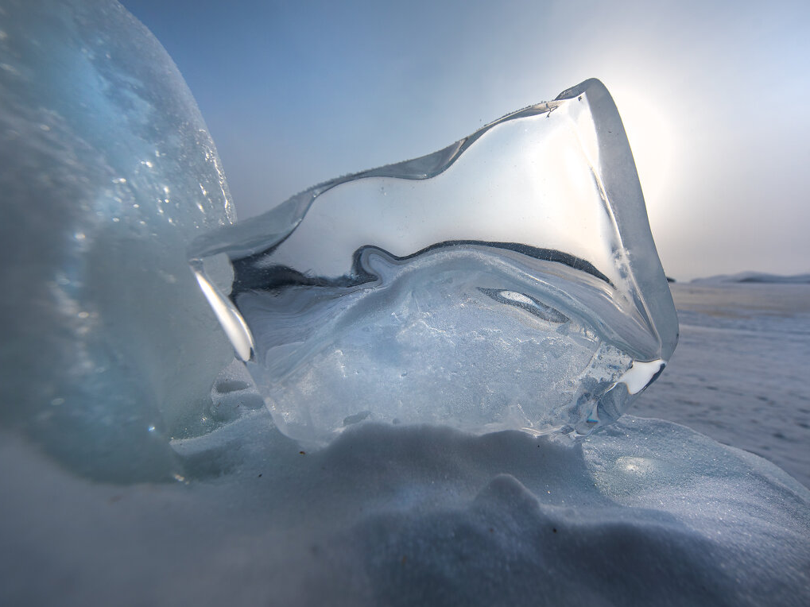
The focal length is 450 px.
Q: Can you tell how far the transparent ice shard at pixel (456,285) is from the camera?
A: The depth is 0.331 meters.
